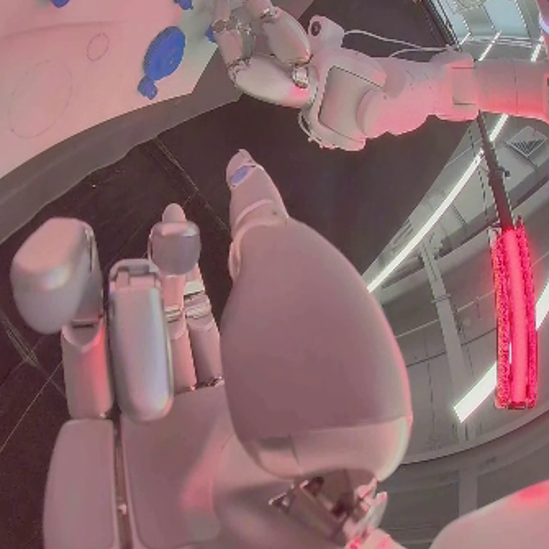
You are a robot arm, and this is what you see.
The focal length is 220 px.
(1) how far is it the spot at pixel [90, 82] to the spot at pixel [177, 77]
(in mm) A rough figure will do. Answer in a sentence.
Solution: The 3D distance between the spot at pixel [90, 82] and the spot at pixel [177, 77] comes to 174 mm.
(2) Looking at this photo, what's the depth of the spot at pixel [189, 58]? (in mm) A rough figure will do. Answer in a sentence.
Solution: The spot at pixel [189, 58] is at a depth of 250 mm.
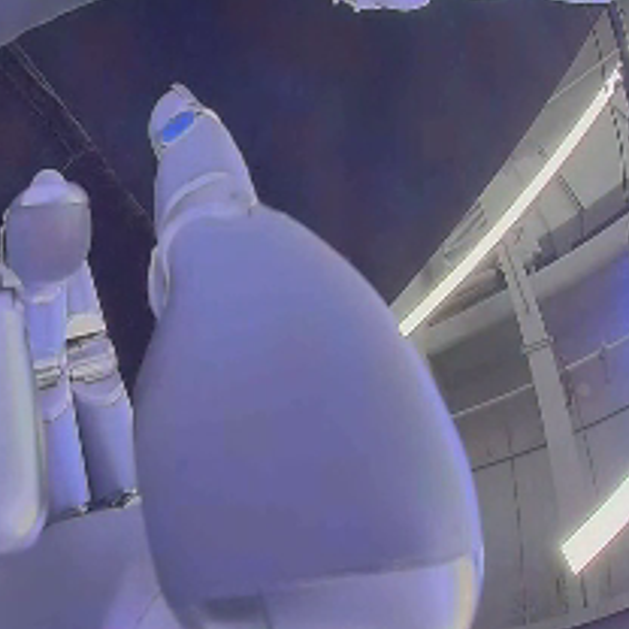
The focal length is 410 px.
(3) how far is it the spot at pixel [461, 367] to the spot at pixel [288, 80]
(in mm) A rough figure will do. Answer in a sentence.
Solution: The 3D distance between the spot at pixel [461, 367] and the spot at pixel [288, 80] comes to 2353 mm.
(4) Looking at this photo, what's the depth of the spot at pixel [13, 68]? (in mm) A rough figure will do. Answer in a sentence.
Solution: The spot at pixel [13, 68] is at a depth of 572 mm.
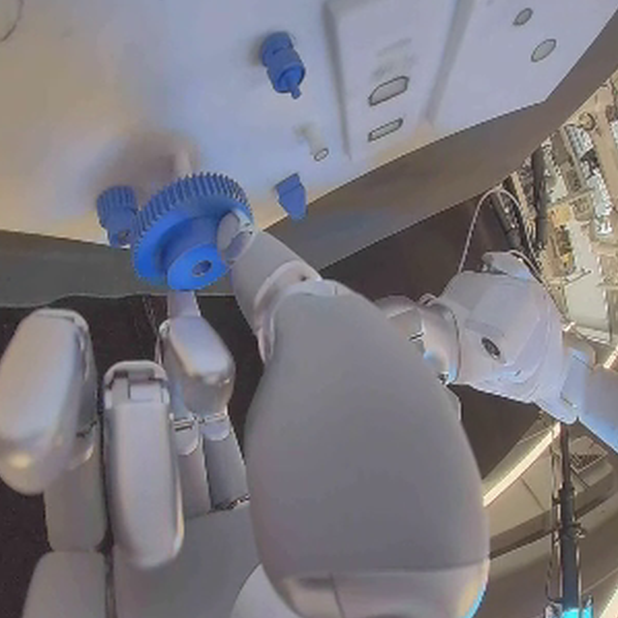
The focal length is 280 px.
(5) how far is it the spot at pixel [54, 282] to the small blue peg at [118, 213]
(in mm) A rough figure will do. Answer in a sentence.
Solution: The 3D distance between the spot at pixel [54, 282] and the small blue peg at [118, 213] comes to 106 mm.
(6) Looking at this photo, what's the depth of the spot at pixel [387, 168]? (in mm) A rough figure will do. Answer in a sentence.
Solution: The spot at pixel [387, 168] is at a depth of 258 mm.
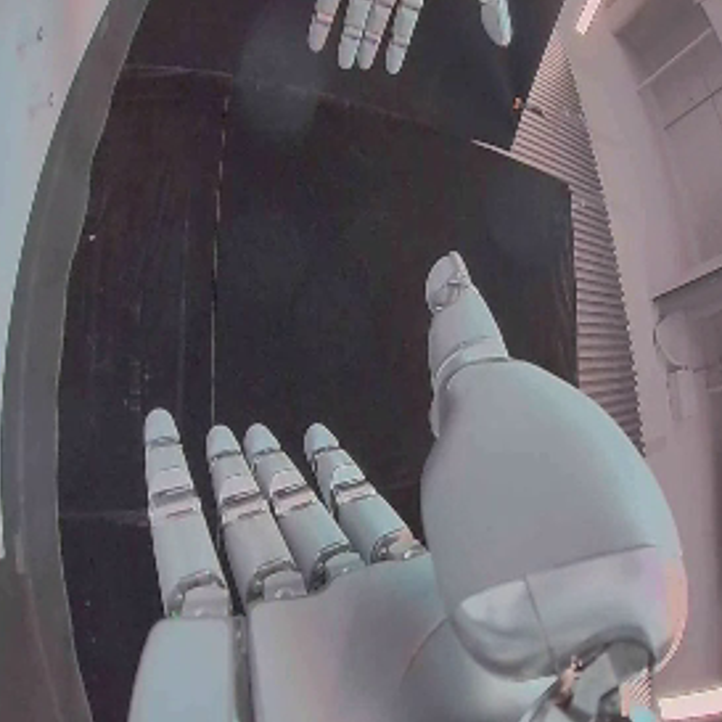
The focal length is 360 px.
(7) how far is it the spot at pixel [220, 144] to the spot at pixel [318, 194]
(in mm) A rough figure will do. Answer in a sentence.
Solution: The 3D distance between the spot at pixel [220, 144] and the spot at pixel [318, 194] comes to 244 mm.
(8) Looking at this photo, what's the depth of the spot at pixel [186, 424]? (in mm) A rough figure will do. Answer in a sentence.
Solution: The spot at pixel [186, 424] is at a depth of 673 mm.
